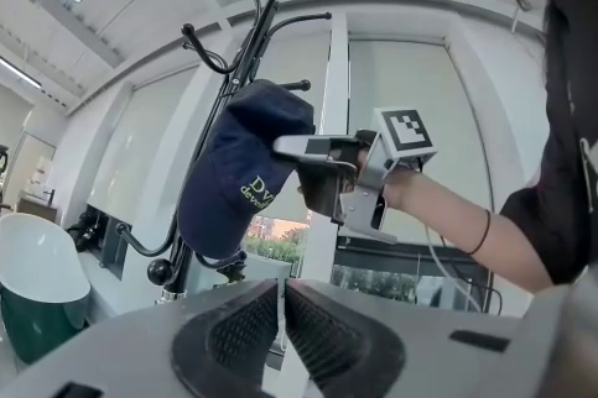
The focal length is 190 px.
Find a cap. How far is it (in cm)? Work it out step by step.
Location: (243, 177)
Edge pixels: (201, 151), (278, 193)
Size in the image = √((278 - 201)² + (193 - 151)²) = 88 px
Physical size ≈ 11.1 cm
Distance from the camera = focal length · physical size / size in the image = 190 · 11.1 / 88 = 24.0 cm
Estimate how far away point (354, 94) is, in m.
0.986
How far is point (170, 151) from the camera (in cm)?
102.3
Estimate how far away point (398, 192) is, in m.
0.195
